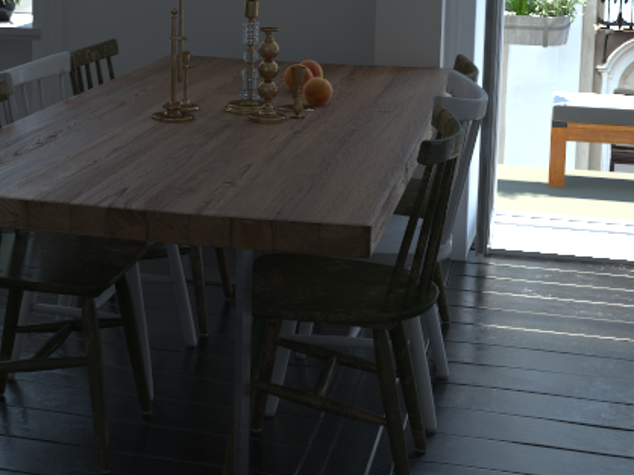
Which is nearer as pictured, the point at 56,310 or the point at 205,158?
the point at 205,158

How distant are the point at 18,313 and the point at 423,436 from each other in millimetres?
1041

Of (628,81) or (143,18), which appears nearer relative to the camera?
(143,18)

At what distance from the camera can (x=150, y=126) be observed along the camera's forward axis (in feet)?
11.2

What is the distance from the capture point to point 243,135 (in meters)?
3.33

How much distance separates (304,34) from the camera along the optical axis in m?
4.87

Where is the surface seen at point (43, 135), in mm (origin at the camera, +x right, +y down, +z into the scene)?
(-666, -243, 3216)

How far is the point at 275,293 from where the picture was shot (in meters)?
2.99

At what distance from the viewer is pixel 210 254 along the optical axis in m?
4.89

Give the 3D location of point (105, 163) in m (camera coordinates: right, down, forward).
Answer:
(-0.47, -0.16, 2.95)

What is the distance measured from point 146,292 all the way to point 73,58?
0.87m

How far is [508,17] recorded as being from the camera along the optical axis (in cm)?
626

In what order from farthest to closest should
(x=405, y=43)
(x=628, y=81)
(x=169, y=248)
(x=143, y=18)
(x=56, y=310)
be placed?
1. (x=628, y=81)
2. (x=143, y=18)
3. (x=405, y=43)
4. (x=169, y=248)
5. (x=56, y=310)

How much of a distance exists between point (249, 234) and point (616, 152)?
11.0 m

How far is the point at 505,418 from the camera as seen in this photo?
11.7 feet

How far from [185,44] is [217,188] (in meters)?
2.30

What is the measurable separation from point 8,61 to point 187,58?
183 cm

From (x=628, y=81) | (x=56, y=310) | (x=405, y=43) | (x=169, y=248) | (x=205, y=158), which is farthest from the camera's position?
(x=628, y=81)

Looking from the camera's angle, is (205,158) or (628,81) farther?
(628,81)

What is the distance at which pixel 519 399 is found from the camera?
3.69 meters

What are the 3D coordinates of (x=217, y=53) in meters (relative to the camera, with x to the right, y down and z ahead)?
(-0.36, -0.68, 4.94)

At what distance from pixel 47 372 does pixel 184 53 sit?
3.12 feet

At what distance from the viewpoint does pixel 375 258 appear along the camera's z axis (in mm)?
3358
